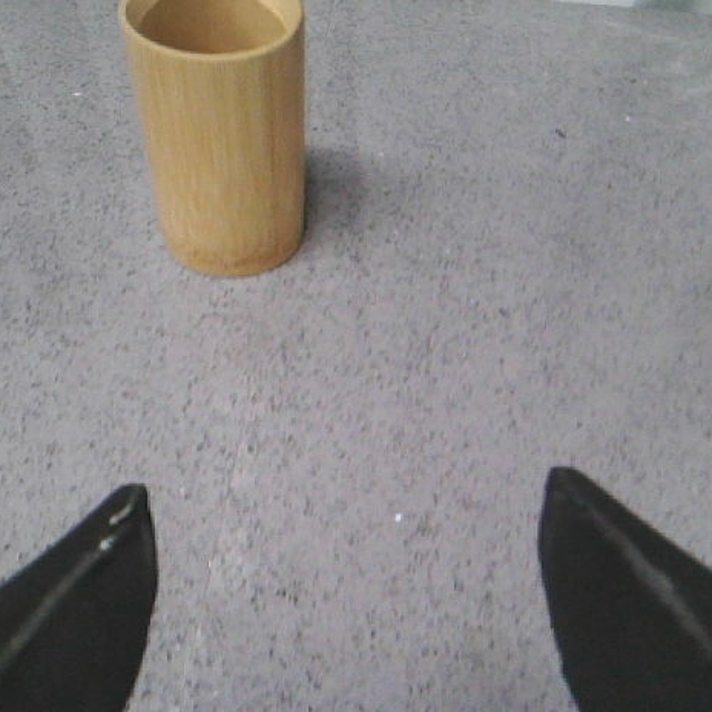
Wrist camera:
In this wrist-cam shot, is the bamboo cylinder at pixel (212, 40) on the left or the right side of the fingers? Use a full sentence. The bamboo cylinder at pixel (212, 40) lies to the gripper's left.
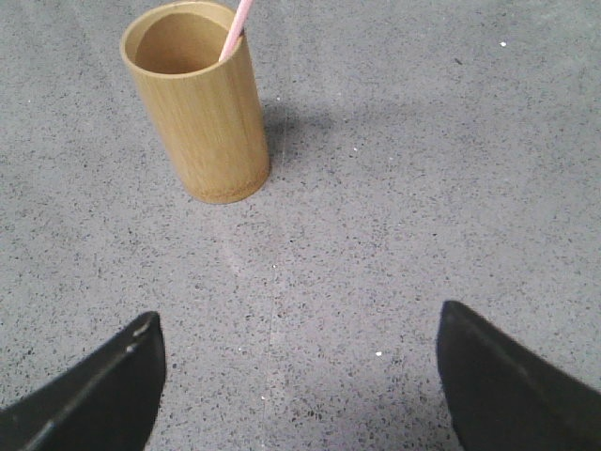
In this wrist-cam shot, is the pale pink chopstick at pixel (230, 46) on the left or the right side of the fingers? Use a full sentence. The pale pink chopstick at pixel (230, 46) lies to the gripper's left.
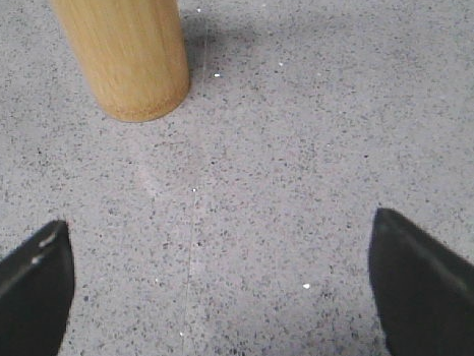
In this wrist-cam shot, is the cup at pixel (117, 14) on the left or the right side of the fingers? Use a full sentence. The cup at pixel (117, 14) lies to the gripper's left.
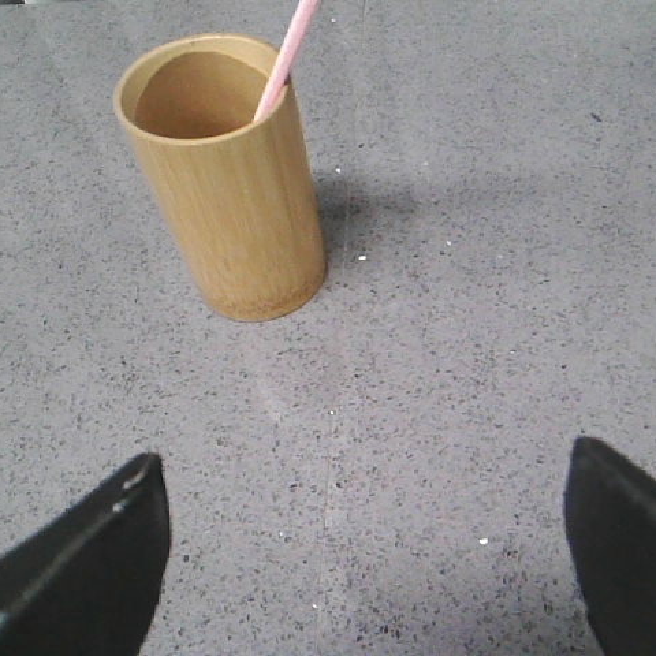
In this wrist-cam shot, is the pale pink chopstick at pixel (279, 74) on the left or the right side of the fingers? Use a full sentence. The pale pink chopstick at pixel (279, 74) lies to the gripper's left.
